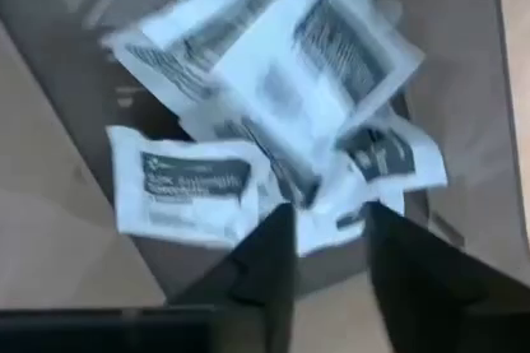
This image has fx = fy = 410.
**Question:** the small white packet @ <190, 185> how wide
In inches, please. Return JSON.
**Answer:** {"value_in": 1.9}

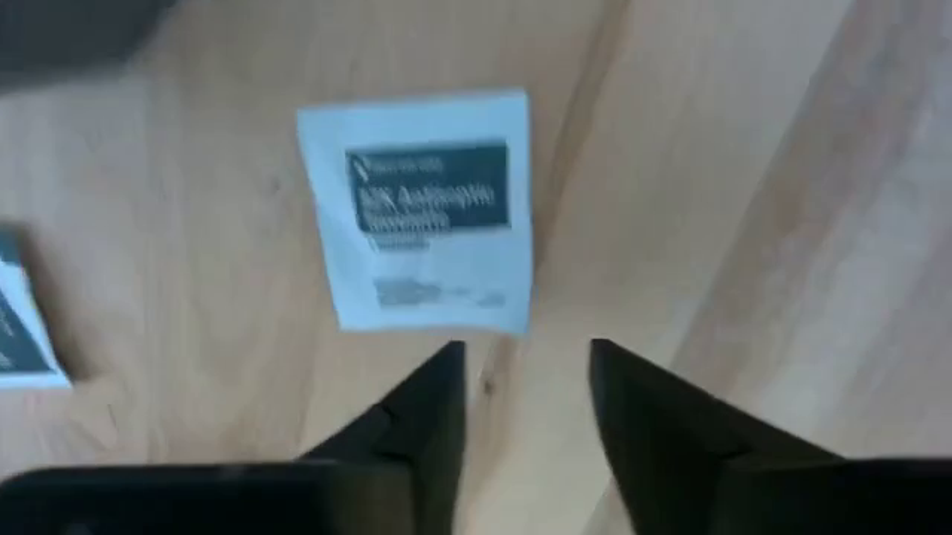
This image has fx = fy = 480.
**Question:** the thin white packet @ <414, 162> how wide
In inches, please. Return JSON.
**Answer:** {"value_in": 2.0}

